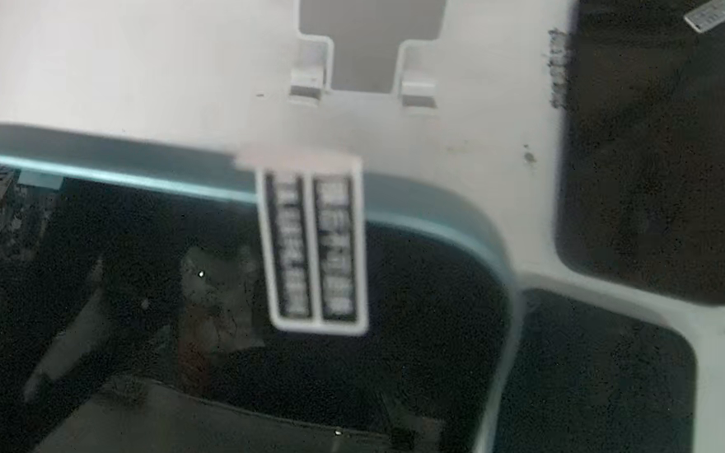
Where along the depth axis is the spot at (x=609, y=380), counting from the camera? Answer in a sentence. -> Looking through the camera, the spot at (x=609, y=380) is about 11.5 in away.
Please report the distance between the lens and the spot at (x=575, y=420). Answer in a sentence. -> From the viewpoint of this photo, the spot at (x=575, y=420) is 11.3 in away.
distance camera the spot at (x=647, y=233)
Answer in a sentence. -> In this image, the depth of the spot at (x=647, y=233) is roughly 12.3 in.
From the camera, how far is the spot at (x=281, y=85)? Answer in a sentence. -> From the viewpoint of this photo, the spot at (x=281, y=85) is 12.4 in away.
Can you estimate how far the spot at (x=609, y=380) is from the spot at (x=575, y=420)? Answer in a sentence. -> The straight-line distance between the spot at (x=575, y=420) and the spot at (x=609, y=380) is 0.9 in.
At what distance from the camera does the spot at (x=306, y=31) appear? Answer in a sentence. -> Looking through the camera, the spot at (x=306, y=31) is about 9.7 in away.
